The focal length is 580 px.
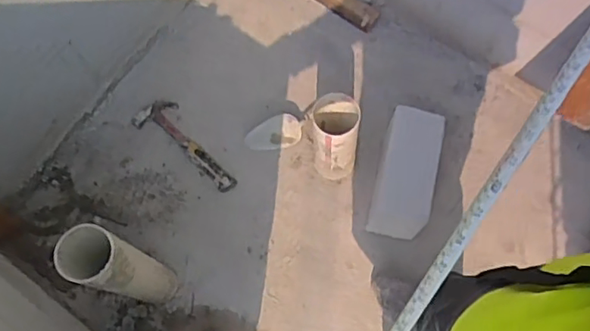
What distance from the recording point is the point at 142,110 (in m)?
1.38

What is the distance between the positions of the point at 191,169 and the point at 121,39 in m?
0.34

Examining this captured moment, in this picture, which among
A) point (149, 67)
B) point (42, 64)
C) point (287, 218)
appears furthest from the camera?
point (149, 67)

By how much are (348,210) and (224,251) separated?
28.6 cm

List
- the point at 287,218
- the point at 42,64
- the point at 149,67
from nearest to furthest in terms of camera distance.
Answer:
the point at 42,64, the point at 287,218, the point at 149,67

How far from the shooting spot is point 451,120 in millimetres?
1338

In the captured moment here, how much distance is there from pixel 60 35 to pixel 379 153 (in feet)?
2.38

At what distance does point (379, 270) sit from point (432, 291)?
84.8 cm

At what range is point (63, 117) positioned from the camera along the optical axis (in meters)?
1.32

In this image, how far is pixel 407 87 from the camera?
1389 millimetres

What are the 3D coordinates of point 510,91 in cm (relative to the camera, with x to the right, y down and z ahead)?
(50.9, -17.6, 135.7)

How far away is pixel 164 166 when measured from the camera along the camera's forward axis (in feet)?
4.43

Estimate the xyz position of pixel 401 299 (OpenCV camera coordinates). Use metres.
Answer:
(0.219, 0.275, 1.187)

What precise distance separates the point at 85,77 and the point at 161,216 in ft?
1.15

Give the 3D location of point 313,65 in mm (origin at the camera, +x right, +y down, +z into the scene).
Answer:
(45, -247, 1425)

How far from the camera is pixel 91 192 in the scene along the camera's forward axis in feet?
4.35

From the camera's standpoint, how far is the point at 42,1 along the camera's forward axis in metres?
1.10

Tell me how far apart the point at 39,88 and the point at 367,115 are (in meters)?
0.72

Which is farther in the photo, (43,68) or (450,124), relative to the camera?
(450,124)

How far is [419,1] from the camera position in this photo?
1.34 m

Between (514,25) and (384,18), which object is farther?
(384,18)

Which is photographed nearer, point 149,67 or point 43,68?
point 43,68

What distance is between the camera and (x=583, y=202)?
1.27 m
